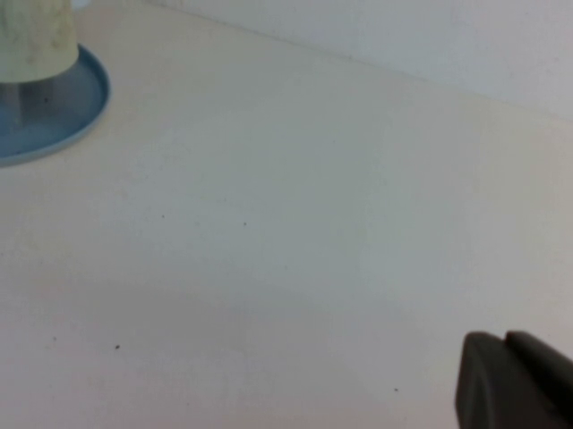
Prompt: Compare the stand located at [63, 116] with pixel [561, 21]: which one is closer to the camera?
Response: stand located at [63, 116]

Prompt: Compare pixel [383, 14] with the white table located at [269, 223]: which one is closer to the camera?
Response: white table located at [269, 223]

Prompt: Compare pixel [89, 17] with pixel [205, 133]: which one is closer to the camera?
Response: pixel [205, 133]

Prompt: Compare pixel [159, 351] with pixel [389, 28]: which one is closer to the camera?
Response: pixel [159, 351]

